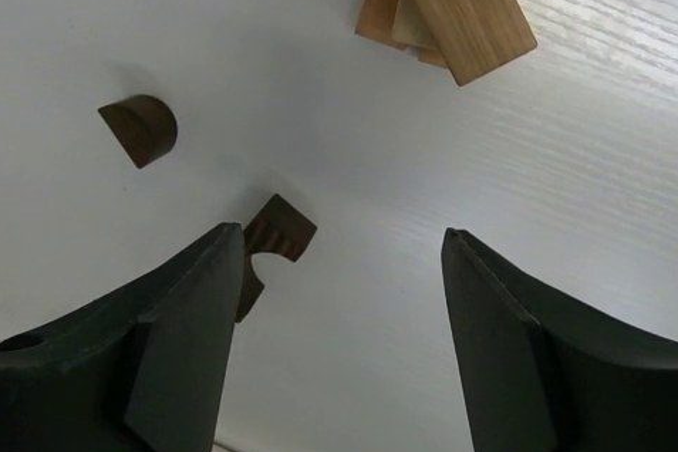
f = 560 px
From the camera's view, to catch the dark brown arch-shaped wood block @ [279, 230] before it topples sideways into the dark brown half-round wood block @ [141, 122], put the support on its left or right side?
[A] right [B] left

[B] left

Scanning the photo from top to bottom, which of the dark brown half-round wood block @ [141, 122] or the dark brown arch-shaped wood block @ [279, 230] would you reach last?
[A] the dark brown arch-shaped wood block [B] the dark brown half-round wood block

[A] the dark brown arch-shaped wood block

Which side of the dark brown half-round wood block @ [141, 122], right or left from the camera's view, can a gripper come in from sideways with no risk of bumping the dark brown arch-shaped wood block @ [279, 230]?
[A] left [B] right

[A] left

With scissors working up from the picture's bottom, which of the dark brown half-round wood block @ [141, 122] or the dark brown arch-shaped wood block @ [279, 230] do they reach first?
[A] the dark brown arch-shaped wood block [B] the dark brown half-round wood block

[A] the dark brown arch-shaped wood block

